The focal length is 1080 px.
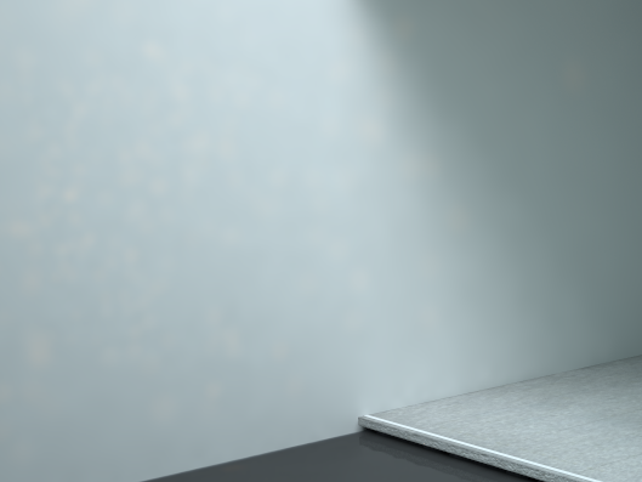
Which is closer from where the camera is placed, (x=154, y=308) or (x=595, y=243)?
(x=154, y=308)

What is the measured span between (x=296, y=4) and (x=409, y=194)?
95 cm

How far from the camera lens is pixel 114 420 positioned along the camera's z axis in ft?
13.2

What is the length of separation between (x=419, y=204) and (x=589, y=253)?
3.46 ft

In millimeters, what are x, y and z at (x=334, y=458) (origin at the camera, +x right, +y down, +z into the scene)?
(55, 825, 4173)

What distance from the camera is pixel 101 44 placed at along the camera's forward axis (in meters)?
3.96

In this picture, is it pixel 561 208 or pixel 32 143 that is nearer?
pixel 32 143

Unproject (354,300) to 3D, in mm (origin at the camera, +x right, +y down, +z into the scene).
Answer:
(144, 248, 4534)

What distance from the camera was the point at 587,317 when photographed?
522cm

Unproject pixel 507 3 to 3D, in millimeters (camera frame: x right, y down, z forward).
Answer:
(871, -1112, 4922)

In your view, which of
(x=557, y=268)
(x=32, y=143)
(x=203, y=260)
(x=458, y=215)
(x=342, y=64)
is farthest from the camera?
(x=557, y=268)

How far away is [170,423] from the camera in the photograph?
414cm

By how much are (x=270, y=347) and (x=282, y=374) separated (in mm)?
123

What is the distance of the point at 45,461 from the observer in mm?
3912

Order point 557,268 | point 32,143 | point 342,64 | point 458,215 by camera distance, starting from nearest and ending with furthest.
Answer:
1. point 32,143
2. point 342,64
3. point 458,215
4. point 557,268

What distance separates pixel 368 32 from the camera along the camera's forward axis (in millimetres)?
4538

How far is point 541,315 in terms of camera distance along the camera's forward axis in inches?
199

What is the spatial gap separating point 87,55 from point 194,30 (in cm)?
43

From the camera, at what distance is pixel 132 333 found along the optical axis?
4.06m

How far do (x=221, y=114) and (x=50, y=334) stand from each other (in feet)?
3.39

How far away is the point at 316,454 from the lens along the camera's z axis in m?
4.25

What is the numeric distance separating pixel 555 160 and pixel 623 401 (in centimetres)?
124
